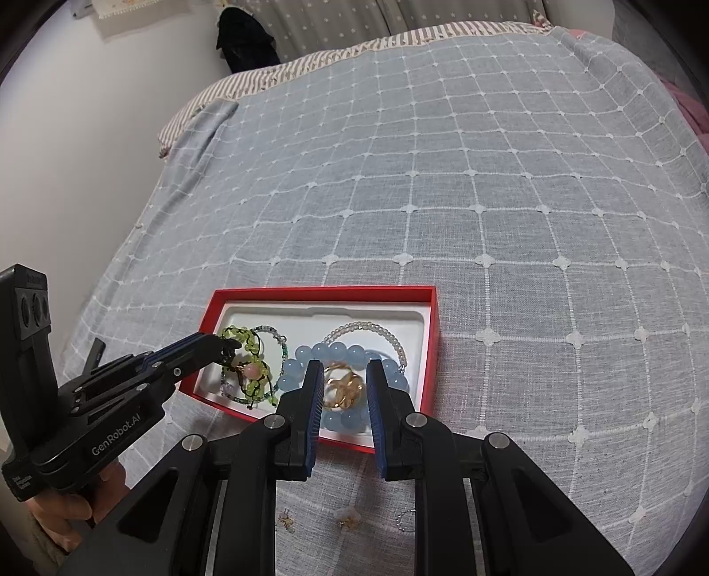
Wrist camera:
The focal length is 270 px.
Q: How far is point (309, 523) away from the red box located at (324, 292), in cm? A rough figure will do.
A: 17 cm
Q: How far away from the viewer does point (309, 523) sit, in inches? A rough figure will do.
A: 5 in
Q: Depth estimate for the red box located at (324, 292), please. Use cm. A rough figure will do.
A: 18 cm
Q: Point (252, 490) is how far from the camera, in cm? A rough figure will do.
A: 5 cm
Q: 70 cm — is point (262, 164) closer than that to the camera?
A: yes
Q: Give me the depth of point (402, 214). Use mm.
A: 271 mm
